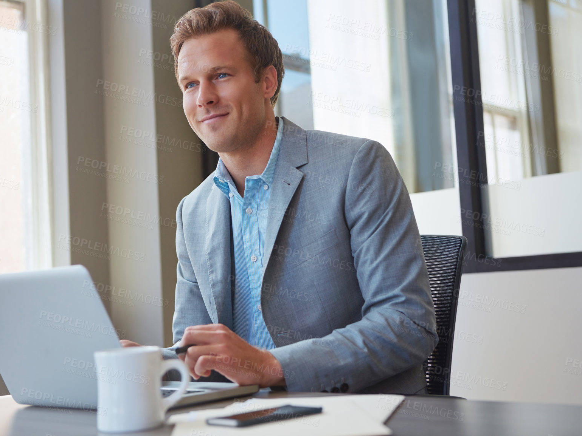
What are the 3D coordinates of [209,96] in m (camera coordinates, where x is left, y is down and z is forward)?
(0.22, -0.34, 1.62)

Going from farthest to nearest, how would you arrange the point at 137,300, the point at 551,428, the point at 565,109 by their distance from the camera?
the point at 137,300
the point at 565,109
the point at 551,428

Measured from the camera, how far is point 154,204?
2960 mm

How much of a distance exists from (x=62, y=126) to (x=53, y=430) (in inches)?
103

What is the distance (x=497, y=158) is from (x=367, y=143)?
962mm

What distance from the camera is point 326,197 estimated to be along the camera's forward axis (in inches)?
55.4

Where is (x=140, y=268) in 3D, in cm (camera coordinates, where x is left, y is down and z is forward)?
(78, 26, 302)

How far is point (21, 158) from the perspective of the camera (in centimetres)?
318

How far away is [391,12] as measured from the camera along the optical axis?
2.54 meters

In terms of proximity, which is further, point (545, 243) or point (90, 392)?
point (545, 243)

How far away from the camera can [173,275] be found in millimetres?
2945

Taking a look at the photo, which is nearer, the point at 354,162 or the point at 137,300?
the point at 354,162

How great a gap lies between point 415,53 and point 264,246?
1.43 meters

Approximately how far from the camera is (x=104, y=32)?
129 inches

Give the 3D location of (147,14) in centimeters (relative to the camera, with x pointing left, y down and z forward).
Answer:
(75, -106, 304)

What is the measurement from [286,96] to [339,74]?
34 centimetres

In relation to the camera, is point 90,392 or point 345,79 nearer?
point 90,392

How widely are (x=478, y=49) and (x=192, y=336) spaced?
1819 mm

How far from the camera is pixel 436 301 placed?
1.34 metres

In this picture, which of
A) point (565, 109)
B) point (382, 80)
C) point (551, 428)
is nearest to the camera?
point (551, 428)

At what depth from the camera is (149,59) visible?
9.89ft

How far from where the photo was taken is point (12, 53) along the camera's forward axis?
10.5ft

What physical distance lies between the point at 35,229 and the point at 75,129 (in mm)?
584
